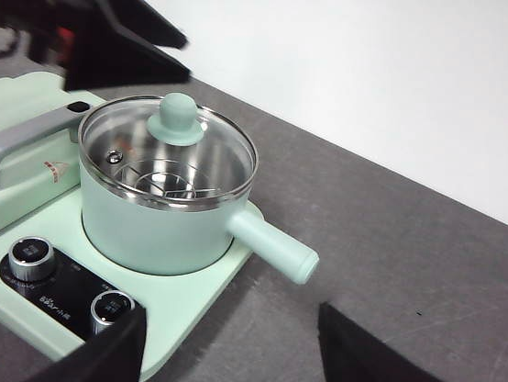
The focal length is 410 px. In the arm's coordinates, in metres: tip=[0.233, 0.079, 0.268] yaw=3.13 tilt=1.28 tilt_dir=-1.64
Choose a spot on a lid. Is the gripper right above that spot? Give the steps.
Lid: at (181, 135)
Where the gripper would land: below the picture
Offset right in the picture ≈ -0.032 m
Offset up in the picture ≈ 0.234 m
Picture right, in the arm's axes = (cos(yaw), sin(yaw)) = (cos(3.13), sin(3.13)) = (-1.000, 0.012)
Picture up, in the arm's axes = (-sin(yaw), cos(yaw)) = (-0.012, -1.000)
Move = offset right × picture right + offset up × picture up = -0.032 × (-1.000, 0.012) + 0.234 × (-0.012, -1.000) = (0.029, -0.234) m
Target = tip + move = (0.233, 0.079) + (0.029, -0.234) = (0.262, -0.155) m
Distance to move = √(0.029² + (-0.234)²) = 0.236 m
Lined up (within 0.02 m)? 0.236 ≥ 0.02, so no
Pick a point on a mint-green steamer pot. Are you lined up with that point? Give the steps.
Mint-green steamer pot: at (149, 215)
Where the gripper would land: below the picture
Offset right in the picture ≈ -0.045 m
Offset up in the picture ≈ 0.175 m
Picture right, in the arm's axes = (cos(yaw), sin(yaw)) = (cos(3.13), sin(3.13)) = (-1.000, 0.012)
Picture up, in the arm's axes = (-sin(yaw), cos(yaw)) = (-0.012, -1.000)
Move = offset right × picture right + offset up × picture up = -0.045 × (-1.000, 0.012) + 0.175 × (-0.012, -1.000) = (0.043, -0.176) m
Target = tip + move = (0.233, 0.079) + (0.043, -0.176) = (0.276, -0.097) m
Distance to move = √(0.043² + (-0.176)²) = 0.181 m
Lined up (within 0.02 m)? 0.181 ≥ 0.02, so no
